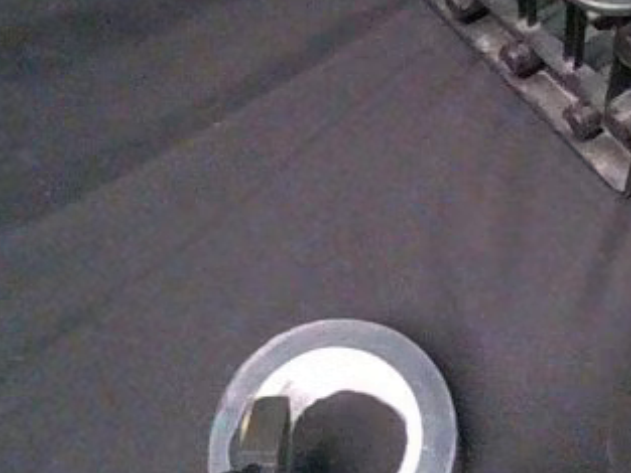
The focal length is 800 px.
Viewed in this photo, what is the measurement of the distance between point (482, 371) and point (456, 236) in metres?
0.043

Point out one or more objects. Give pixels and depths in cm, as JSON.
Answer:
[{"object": "silver tape", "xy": [337, 445], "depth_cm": 21.4}]

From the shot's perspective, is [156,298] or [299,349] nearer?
[299,349]

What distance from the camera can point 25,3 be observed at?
1.102 feet

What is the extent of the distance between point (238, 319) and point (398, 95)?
0.303 feet

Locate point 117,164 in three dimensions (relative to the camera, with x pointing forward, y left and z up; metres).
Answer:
(0.281, 0.066, 0.025)

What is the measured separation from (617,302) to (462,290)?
0.044 metres

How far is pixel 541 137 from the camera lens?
246mm

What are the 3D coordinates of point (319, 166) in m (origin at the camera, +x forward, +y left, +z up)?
(0.261, -0.002, 0.023)

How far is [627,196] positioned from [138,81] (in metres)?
0.179

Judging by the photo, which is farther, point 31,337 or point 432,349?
point 31,337

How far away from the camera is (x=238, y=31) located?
300 millimetres

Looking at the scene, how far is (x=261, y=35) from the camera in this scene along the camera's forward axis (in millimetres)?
297

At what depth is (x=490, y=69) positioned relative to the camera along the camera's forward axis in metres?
0.264

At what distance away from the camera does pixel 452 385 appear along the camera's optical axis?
0.214 m

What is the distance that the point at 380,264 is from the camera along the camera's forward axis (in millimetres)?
238

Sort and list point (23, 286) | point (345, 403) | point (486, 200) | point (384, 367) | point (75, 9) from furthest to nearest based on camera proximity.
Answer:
point (75, 9) > point (23, 286) > point (486, 200) > point (345, 403) > point (384, 367)

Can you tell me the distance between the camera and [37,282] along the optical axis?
0.264 meters
